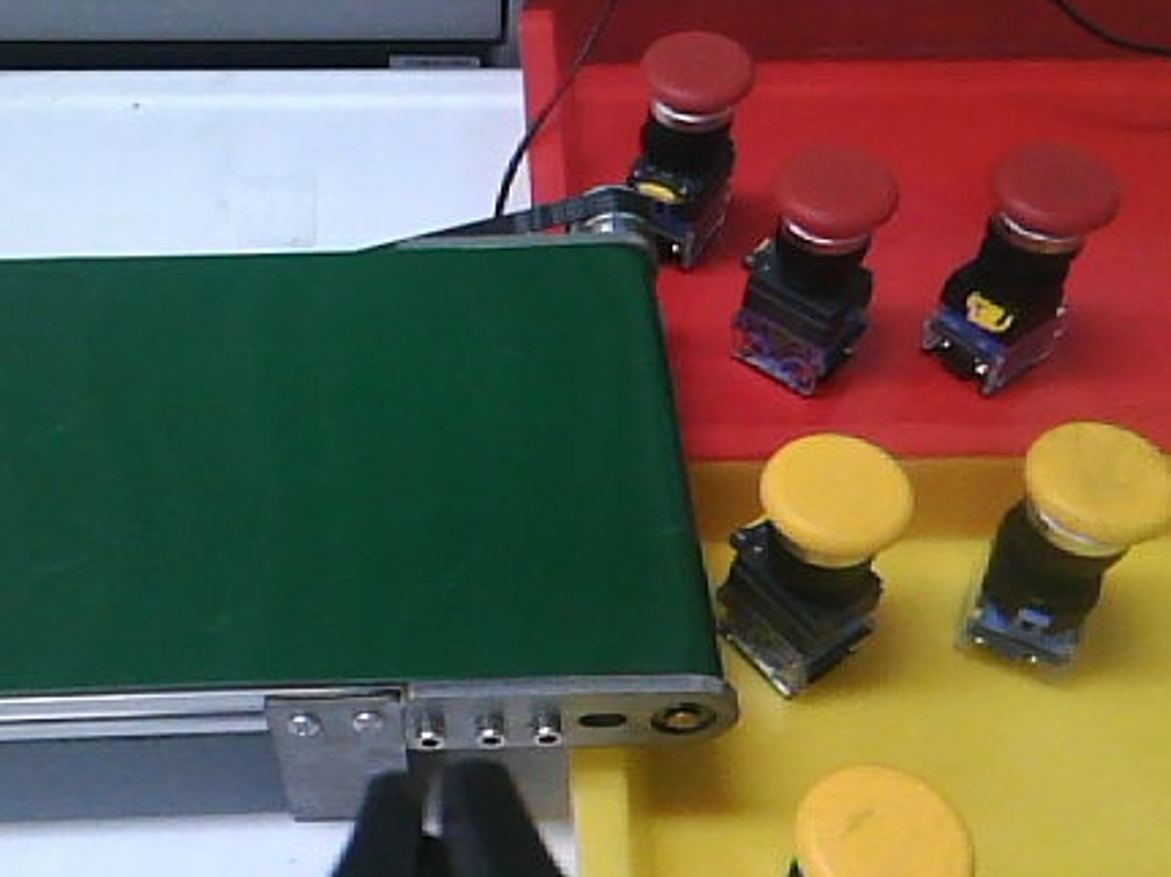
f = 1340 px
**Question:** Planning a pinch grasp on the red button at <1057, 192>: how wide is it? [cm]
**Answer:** Roughly 3.6 centimeters

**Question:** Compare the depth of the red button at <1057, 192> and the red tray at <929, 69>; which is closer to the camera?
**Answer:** The red button

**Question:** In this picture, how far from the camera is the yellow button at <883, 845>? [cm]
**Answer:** Roughly 28.6 centimeters

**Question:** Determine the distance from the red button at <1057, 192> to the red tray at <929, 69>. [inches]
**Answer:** Roughly 7.2 inches

